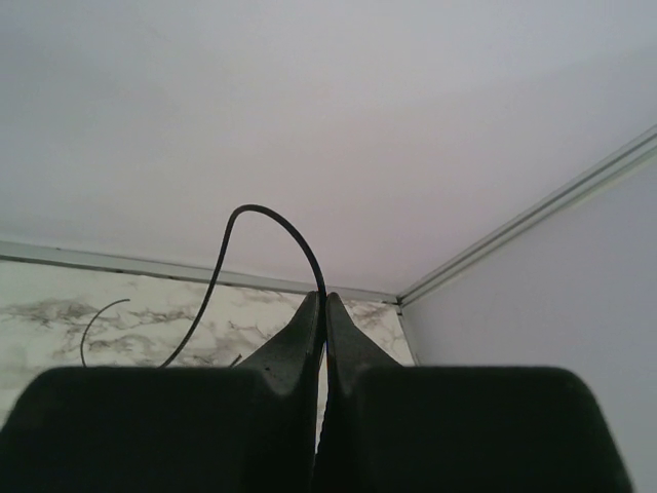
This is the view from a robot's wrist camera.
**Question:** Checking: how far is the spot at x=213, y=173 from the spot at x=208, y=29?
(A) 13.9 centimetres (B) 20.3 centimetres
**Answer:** B

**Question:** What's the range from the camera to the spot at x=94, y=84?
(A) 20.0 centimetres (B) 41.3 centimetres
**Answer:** B

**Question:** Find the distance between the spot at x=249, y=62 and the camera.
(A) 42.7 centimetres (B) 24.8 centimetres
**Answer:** A

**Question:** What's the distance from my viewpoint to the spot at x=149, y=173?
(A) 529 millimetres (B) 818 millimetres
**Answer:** A

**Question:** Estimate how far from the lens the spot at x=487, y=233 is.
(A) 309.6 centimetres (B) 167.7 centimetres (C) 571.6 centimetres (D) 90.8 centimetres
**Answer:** D

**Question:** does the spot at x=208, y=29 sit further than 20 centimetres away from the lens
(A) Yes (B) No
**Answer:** A

